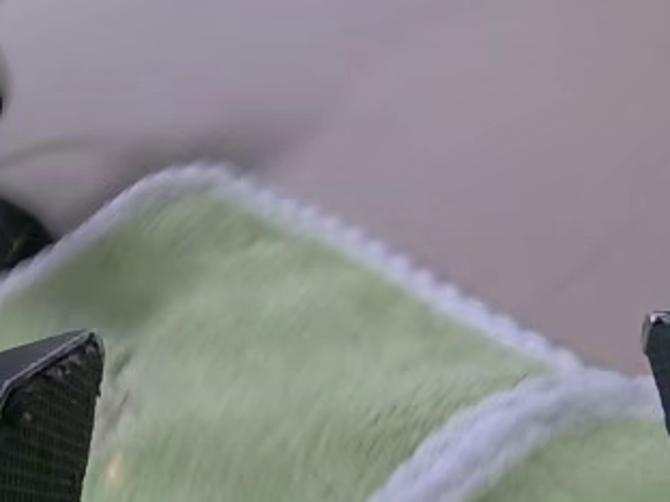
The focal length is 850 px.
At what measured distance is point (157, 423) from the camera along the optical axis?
244mm

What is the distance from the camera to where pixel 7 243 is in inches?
12.39

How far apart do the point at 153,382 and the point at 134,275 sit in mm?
55

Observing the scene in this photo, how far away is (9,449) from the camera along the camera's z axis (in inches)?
2.77

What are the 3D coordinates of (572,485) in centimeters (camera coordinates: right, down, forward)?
(5.5, 5.4, 19.6)

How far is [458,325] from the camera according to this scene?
244 mm

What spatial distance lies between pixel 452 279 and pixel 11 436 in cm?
20.0

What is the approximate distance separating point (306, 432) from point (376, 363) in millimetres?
29

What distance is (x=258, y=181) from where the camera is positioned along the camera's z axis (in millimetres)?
326

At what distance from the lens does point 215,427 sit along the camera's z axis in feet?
0.78

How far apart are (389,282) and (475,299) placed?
0.03 meters

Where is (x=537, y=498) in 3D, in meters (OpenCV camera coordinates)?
(0.047, 0.057, 0.195)

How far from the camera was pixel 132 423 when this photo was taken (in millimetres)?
247

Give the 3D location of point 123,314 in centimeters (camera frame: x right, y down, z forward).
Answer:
(-7.2, 2.1, 28.5)

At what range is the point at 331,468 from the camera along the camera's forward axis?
0.22m

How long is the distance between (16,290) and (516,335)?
178 millimetres

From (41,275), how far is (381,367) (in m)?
0.14

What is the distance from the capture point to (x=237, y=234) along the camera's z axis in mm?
302
